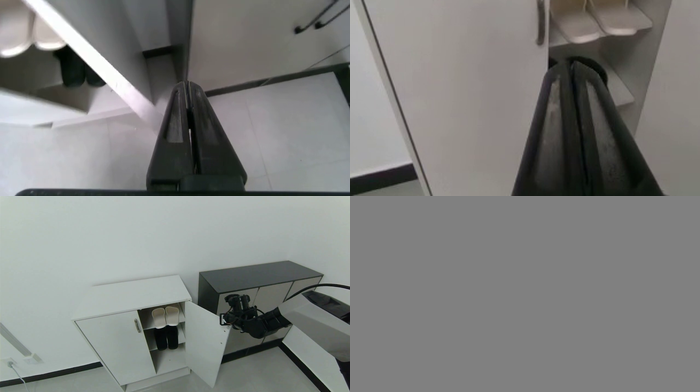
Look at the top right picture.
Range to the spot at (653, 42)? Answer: about 31.7 inches
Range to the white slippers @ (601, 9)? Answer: about 31.5 inches
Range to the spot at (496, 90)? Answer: about 26.2 inches
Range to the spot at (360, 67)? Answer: about 36.0 inches
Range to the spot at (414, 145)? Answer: about 27.1 inches
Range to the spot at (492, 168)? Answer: about 32.6 inches
